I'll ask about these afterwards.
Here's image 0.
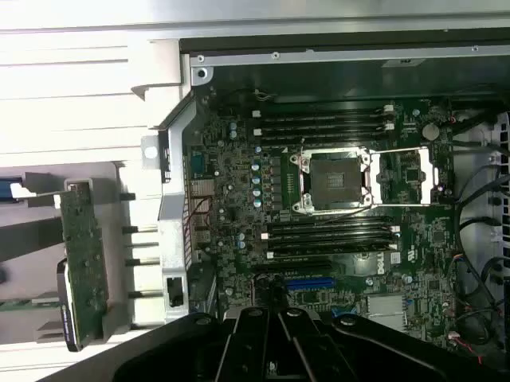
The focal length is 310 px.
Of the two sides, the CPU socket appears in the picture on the right.
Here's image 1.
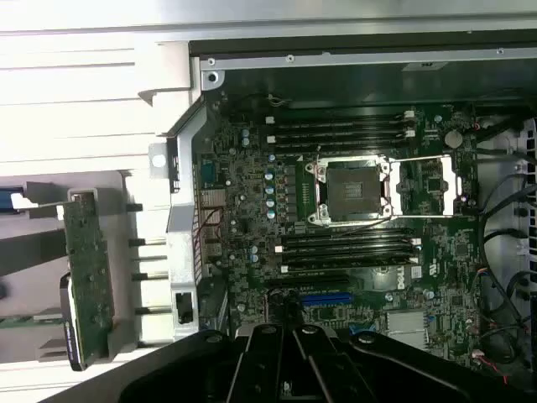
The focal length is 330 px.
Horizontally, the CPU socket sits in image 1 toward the right.
